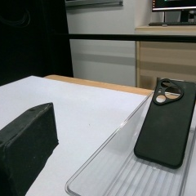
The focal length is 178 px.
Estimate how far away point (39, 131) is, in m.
0.078
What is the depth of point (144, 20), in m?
1.654
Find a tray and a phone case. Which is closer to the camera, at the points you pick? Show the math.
Tray: at (113, 171), depth: about 25.2 cm
Phone case: at (166, 122), depth: about 29.8 cm
Comparison: 25.2 < 29.8
Answer: tray
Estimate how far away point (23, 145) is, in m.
0.067
